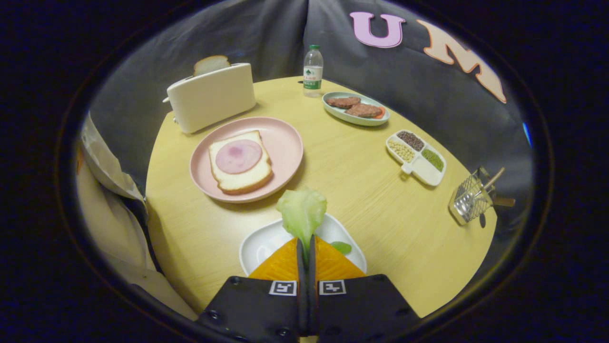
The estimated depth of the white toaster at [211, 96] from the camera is 26.2 cm.
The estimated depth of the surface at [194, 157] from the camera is 23.5 cm.
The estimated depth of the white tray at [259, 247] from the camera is 18.0 cm.
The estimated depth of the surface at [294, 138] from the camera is 28.1 cm.
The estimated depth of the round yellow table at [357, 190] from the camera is 25.4 cm.
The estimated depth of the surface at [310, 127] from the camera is 35.2 cm.
